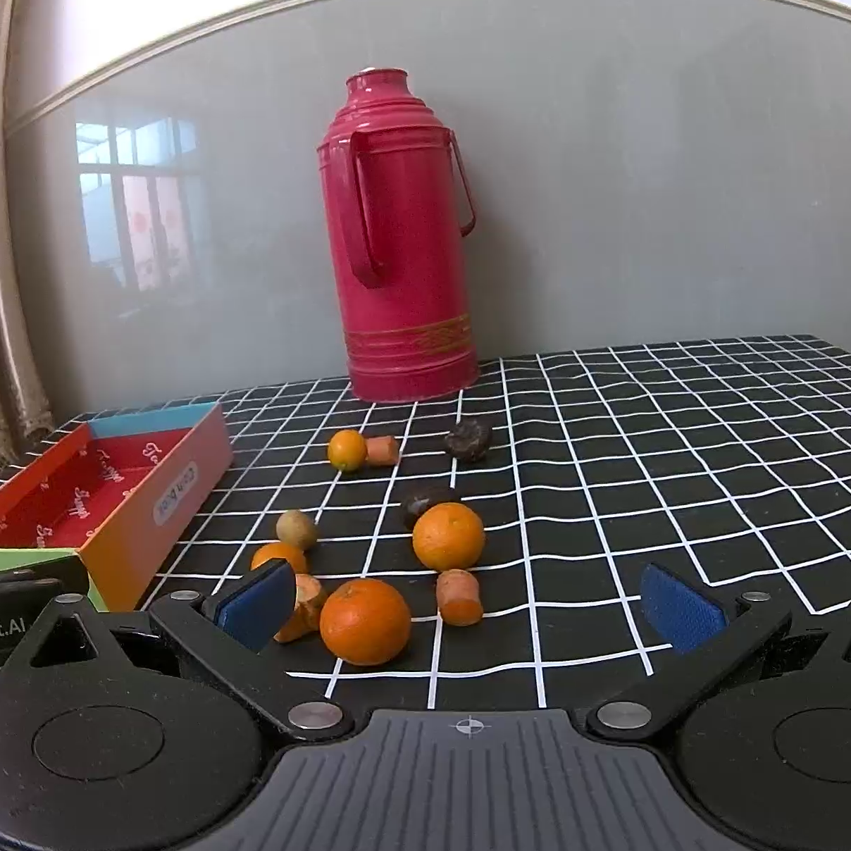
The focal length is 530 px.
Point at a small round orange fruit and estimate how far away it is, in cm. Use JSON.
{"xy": [366, 619], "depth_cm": 21.6}
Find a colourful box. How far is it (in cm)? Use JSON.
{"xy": [175, 460], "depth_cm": 34.7}
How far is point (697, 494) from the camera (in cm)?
33.1
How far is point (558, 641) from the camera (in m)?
0.23
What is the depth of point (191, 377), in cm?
69.9
